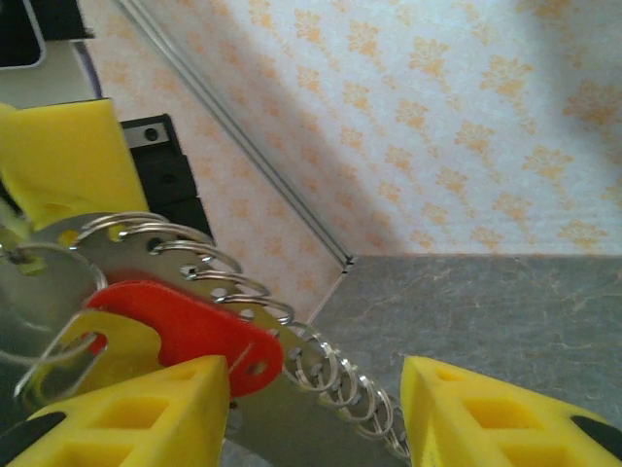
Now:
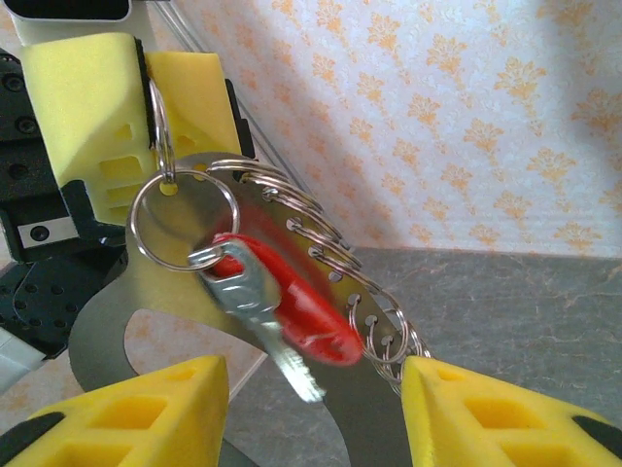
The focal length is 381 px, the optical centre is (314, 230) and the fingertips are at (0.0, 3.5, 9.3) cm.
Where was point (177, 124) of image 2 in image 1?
[34, 193]
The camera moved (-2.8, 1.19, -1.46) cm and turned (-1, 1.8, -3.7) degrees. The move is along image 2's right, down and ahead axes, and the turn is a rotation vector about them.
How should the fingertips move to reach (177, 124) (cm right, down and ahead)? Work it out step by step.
Same point in image 1: (34, 193)
Lens distortion: small
Corrected for the turn = (34, 193) rotated by (1, -1.8, 3.7) degrees = (18, 166)
Shift in x = 18 − 177 = -159 px
Pixels from centre = 18 − 314 = -296 px
Depth = (focal length × move right − pixels from centre × move ahead) ÷ shift = (381 × (-2.8) − (-296) × (-1.46)) ÷ (-159) = (-1066.8 − 432.16) ÷ (-159) = -1498.96 ÷ (-159) = 9.4 cm
Right of the camera = (x − centre x) × depth ÷ focal length = (177 − 314) × 9.4 ÷ 381 = -3.4 cm
Down from the camera = (y − centre y) × depth ÷ focal length = (124 − 230) × 9.4 ÷ 381 = -2.6 cm
From the fingertips = (right, down, depth) − fingertips = (-3.4, -2.6, 9.4) − (0.0, 3.5, 9.3) = (-3.4, -6.1, 0.1) cm
Would closing now pinch that exact spot? no
